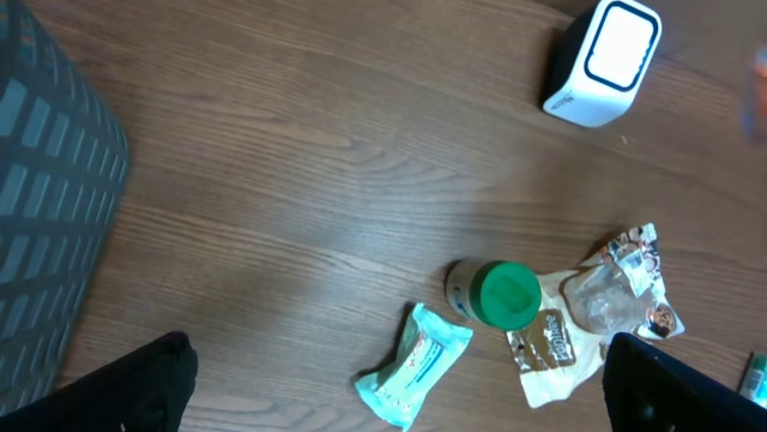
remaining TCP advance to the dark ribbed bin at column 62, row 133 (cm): 16.7
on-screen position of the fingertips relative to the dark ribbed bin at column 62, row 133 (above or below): below
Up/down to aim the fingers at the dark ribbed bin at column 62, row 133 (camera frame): up
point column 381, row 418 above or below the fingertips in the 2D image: below
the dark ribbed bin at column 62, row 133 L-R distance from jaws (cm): left: 20.0
